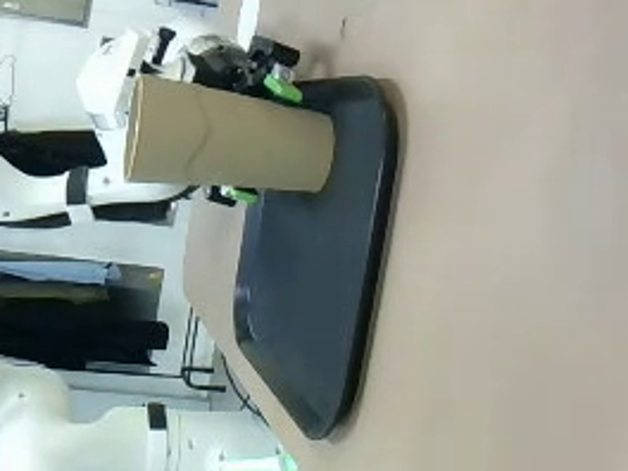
Would you say the spot at (479, 241) or the spot at (298, 350) is farther from the camera?
(a) the spot at (298, 350) (b) the spot at (479, 241)

(a)

Tell me the distance from the camera to the spot at (160, 424).
(a) 110.1 cm (b) 204.2 cm

(a)

Is the spot at (184, 365) nearer the camera than the spot at (591, 317) is?
(a) No (b) Yes

(a)

